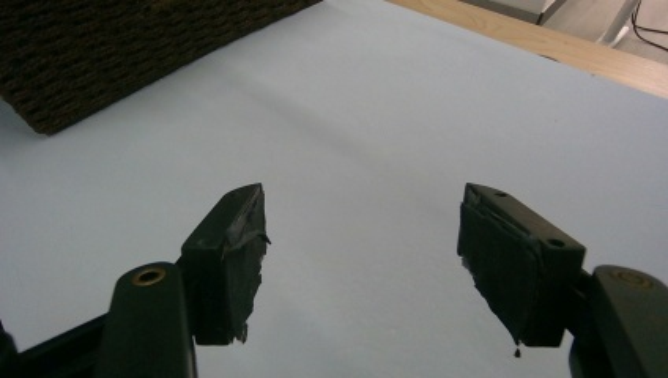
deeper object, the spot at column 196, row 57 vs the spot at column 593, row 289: spot at column 196, row 57
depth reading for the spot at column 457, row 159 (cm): 28.6
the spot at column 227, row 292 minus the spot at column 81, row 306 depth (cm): -15.2
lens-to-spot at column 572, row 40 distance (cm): 41.2
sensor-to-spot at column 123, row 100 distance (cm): 35.6
